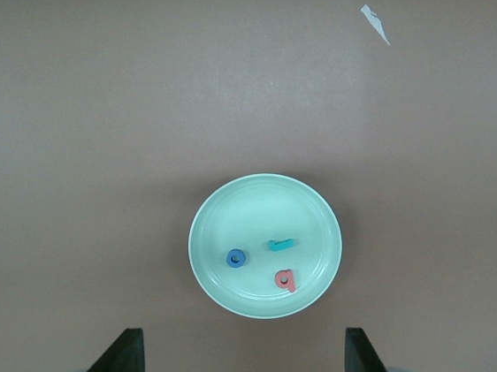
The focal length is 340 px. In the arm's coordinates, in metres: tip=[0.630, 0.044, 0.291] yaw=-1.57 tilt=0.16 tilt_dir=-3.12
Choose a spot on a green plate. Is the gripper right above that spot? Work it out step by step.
Green plate: pixel (256, 210)
Where the gripper would land: (258, 199)
Gap right in the image ~ -0.003 m
Gap up in the image ~ -0.016 m
Image right, in the arm's axes = (cos(yaw), sin(yaw)) = (cos(-1.57), sin(-1.57)) = (0.001, -1.000)
Image up, in the arm's axes = (-sin(yaw), cos(yaw)) = (1.000, 0.001)
Move = gap right * image right + gap up * image up = -0.003 * (0.001, -1.000) + (-0.016) * (1.000, 0.001) = (-0.016, 0.003) m
Goal = tip + move = (0.630, 0.044) + (-0.016, 0.003) = (0.614, 0.047) m
Distance to move = sqrt((-0.016)**2 + 0.003**2) = 0.016 m
Lined up (within 0.02 m)? 0.016 < 0.02, so yes
